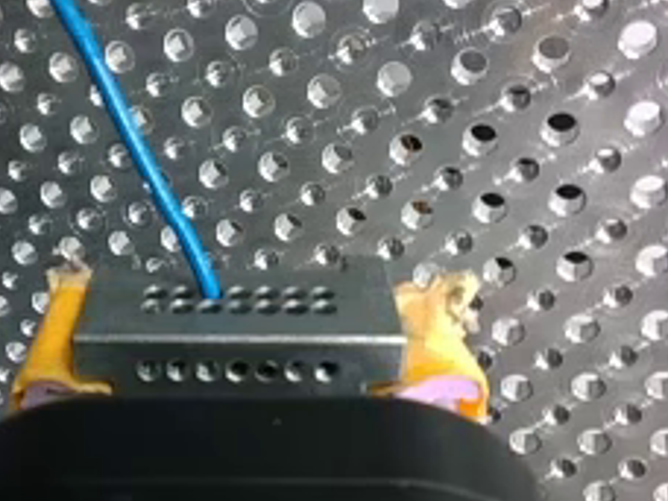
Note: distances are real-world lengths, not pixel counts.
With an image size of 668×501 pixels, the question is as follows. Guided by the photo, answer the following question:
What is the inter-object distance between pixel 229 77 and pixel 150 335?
157mm

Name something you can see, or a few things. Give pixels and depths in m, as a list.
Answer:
- connector (238, 317): 0.110 m

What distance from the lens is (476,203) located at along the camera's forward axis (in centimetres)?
25.0

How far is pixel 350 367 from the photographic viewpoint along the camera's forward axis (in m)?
0.11

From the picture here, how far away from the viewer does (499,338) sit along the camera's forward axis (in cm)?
26.6

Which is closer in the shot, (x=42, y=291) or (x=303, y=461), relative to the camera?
(x=303, y=461)

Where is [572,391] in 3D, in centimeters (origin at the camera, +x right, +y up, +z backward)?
(7.0, -4.2, -26.9)

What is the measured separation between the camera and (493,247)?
0.832 feet

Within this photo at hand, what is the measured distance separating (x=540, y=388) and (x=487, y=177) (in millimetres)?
69

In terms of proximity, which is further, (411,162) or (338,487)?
(411,162)

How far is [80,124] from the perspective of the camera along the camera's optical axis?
0.28 metres

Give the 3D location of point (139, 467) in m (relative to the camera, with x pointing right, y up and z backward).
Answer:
(-0.018, -0.020, -0.079)

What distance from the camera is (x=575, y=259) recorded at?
0.829ft

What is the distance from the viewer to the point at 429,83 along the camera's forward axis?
0.24m

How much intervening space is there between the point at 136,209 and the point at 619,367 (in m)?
0.15

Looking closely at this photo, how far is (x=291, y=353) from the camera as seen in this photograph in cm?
10.7

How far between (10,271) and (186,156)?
8.9 centimetres

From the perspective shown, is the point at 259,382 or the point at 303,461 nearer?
the point at 303,461
